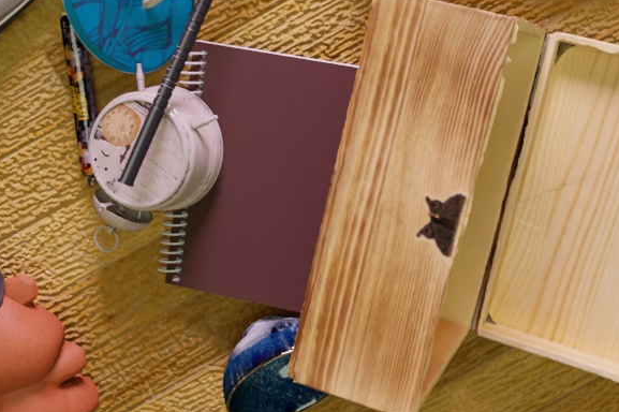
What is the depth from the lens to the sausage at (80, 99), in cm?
81.8
